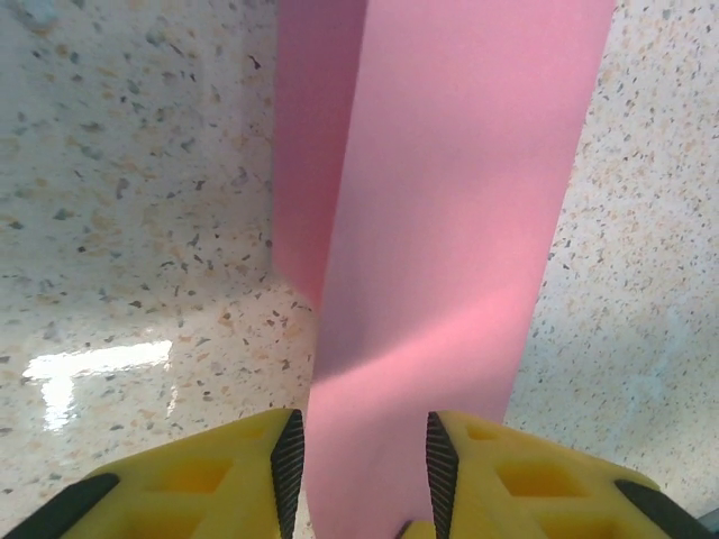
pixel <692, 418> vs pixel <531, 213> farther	pixel <692, 418>
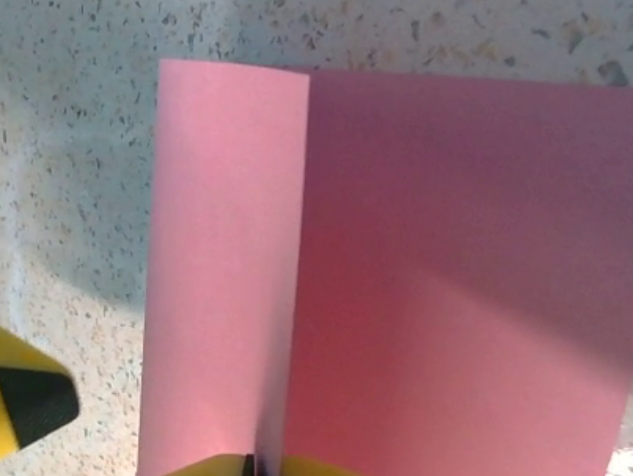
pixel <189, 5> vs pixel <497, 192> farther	pixel <189, 5>
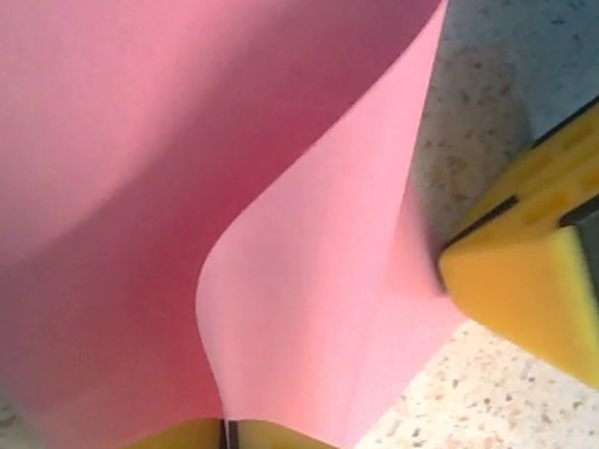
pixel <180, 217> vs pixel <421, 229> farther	pixel <421, 229>
